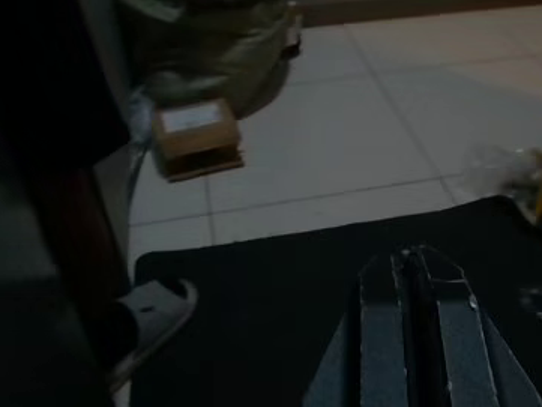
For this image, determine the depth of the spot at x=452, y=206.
Approximately 139.5 cm
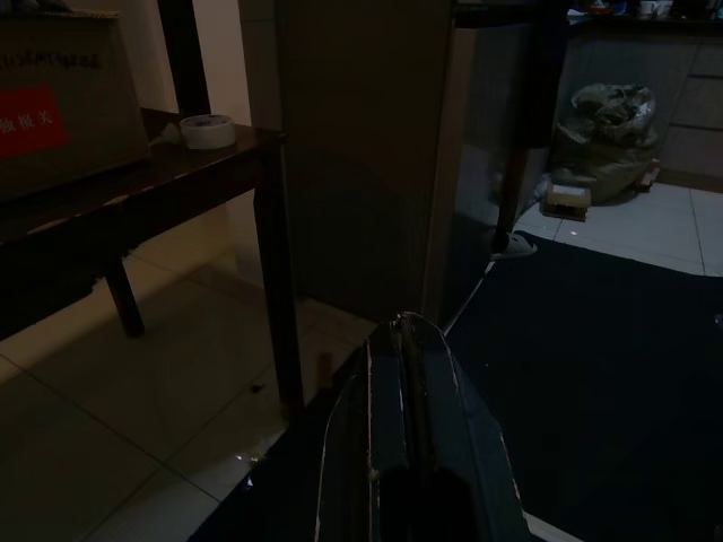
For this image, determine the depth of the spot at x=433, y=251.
Approximately 125.0 cm
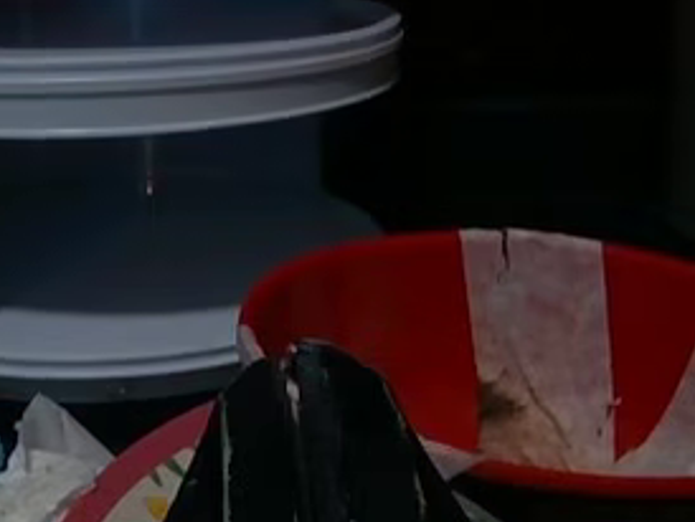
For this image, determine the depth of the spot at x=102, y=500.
Approximately 25.3 cm
